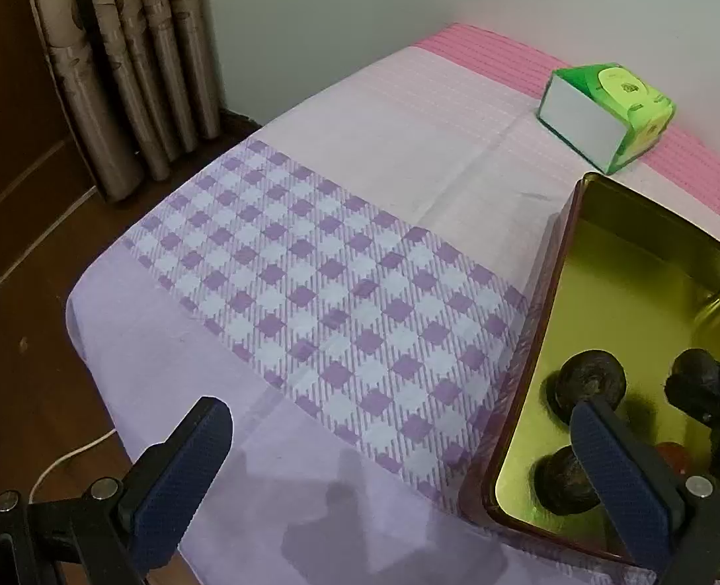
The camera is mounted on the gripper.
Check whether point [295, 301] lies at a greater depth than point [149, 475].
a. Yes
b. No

a

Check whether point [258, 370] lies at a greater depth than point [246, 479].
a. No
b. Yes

b

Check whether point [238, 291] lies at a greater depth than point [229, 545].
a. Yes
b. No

a

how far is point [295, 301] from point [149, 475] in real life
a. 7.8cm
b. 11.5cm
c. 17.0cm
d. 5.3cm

c

